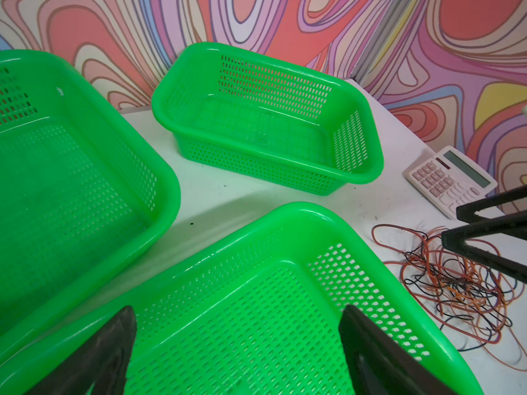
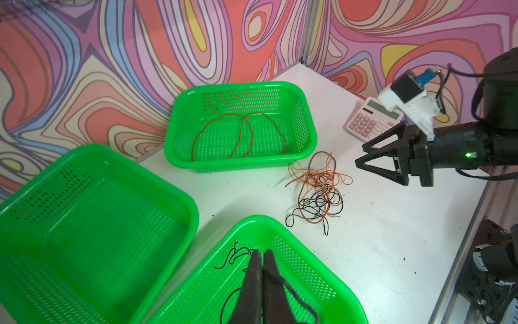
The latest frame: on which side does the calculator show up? right
